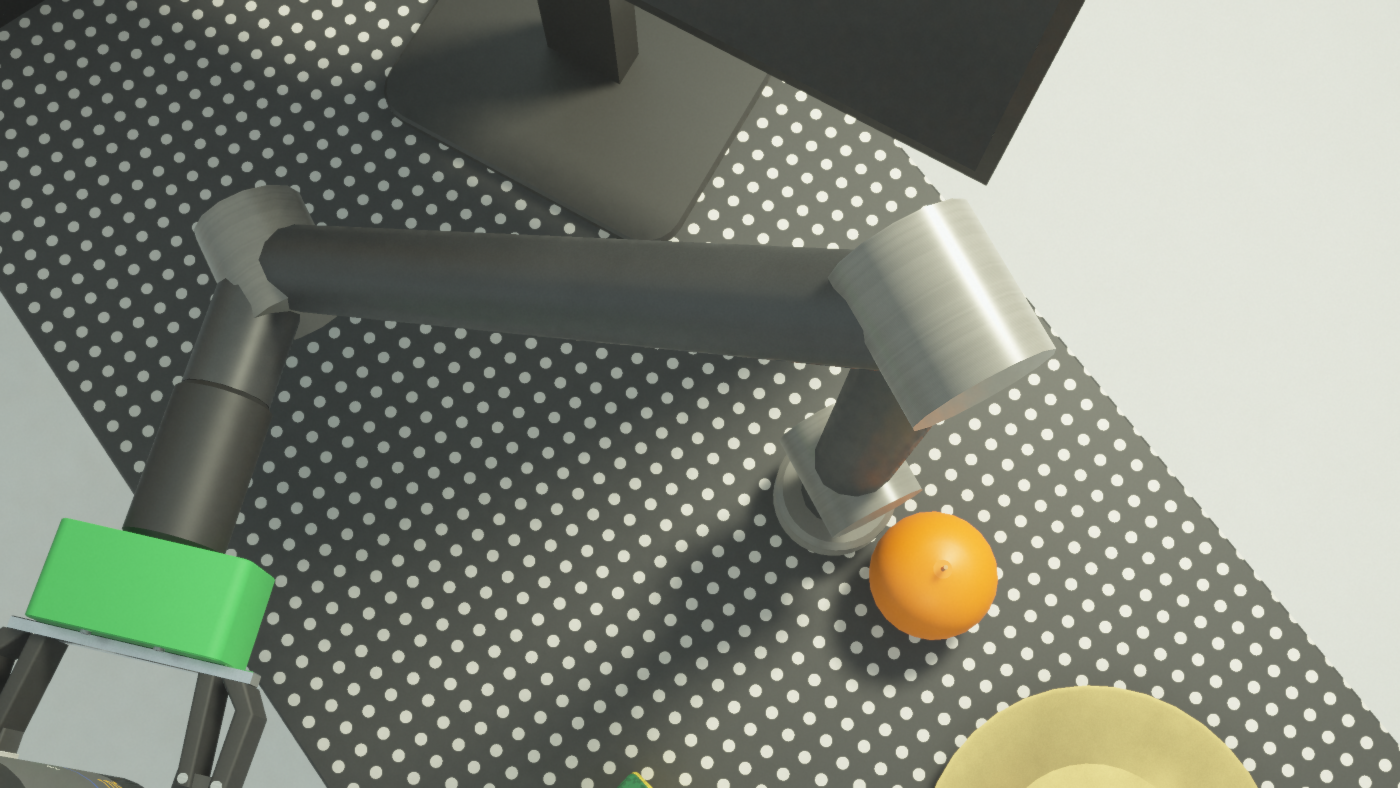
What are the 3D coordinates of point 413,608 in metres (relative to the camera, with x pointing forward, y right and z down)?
(0.850, -0.174, 0.130)

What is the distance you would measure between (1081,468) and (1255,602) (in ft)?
0.427

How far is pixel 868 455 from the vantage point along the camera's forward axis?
2.048 ft

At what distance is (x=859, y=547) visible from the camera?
2.749 ft

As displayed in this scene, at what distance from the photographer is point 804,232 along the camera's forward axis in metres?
0.905

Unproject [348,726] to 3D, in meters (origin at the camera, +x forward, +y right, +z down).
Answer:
(0.834, -0.209, 0.198)

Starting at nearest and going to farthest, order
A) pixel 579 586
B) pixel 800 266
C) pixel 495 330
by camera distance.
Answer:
1. pixel 800 266
2. pixel 495 330
3. pixel 579 586

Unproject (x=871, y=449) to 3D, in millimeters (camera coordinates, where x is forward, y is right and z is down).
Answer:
(611, 75, 24)

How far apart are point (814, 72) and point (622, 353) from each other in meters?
0.235

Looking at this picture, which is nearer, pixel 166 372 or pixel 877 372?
pixel 877 372

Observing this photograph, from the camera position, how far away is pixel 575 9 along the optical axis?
33.36 inches

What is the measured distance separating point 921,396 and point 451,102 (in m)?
0.546

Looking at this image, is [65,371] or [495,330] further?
[65,371]

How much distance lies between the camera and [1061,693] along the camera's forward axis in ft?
2.698

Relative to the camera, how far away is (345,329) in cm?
89.0

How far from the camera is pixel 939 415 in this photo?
1.569 ft

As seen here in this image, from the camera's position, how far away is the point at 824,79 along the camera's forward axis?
2.418ft

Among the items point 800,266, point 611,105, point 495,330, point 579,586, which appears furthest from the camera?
point 611,105

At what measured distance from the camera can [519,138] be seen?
909 mm

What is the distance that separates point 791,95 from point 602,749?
43.6 cm

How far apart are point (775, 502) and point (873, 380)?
1.082 feet

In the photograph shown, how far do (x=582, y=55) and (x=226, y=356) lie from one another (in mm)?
352

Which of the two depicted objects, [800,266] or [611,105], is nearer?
[800,266]
